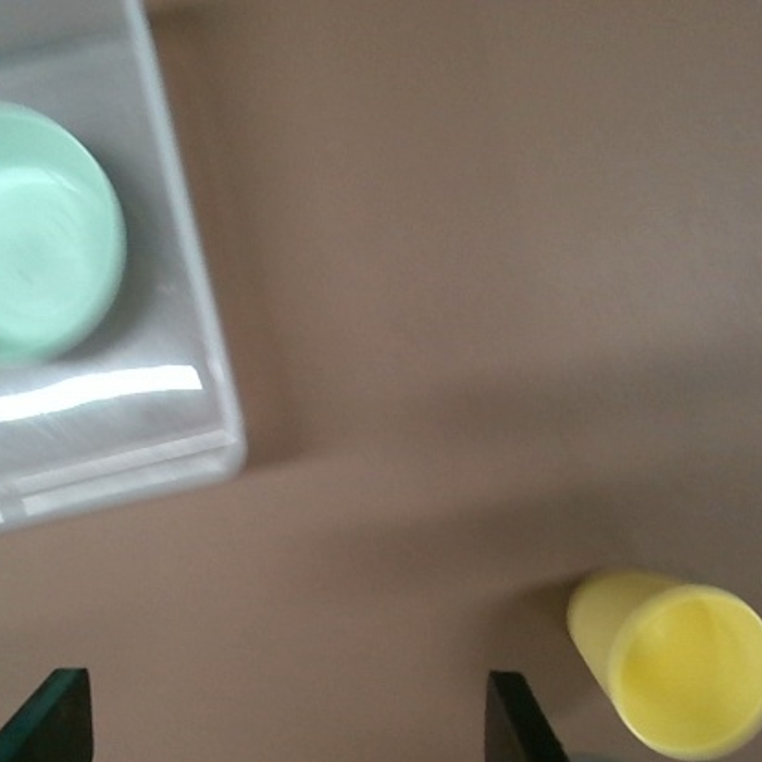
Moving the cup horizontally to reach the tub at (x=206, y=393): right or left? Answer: left
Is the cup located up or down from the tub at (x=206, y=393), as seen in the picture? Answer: down
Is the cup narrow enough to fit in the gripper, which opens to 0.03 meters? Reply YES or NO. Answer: NO
